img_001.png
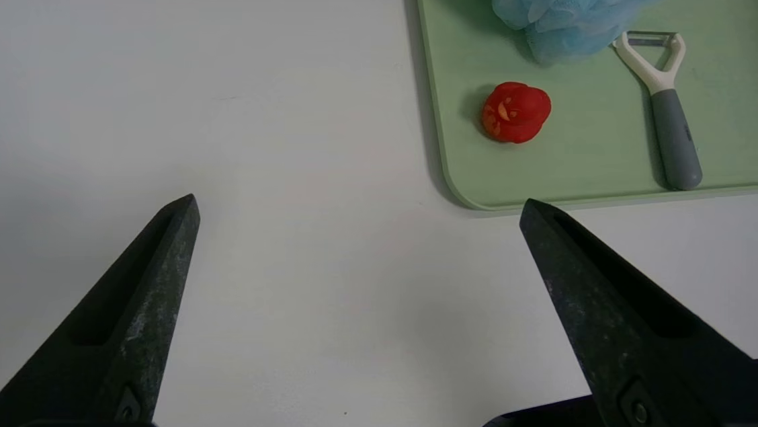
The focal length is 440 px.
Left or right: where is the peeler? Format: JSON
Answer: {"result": "right"}
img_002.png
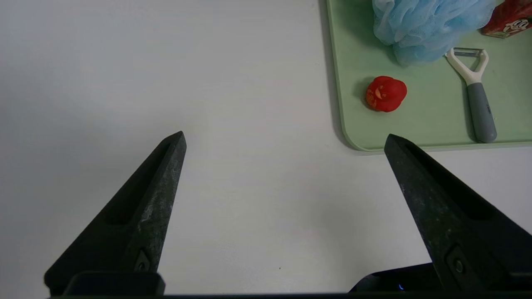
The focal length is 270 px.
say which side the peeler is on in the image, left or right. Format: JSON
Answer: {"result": "right"}
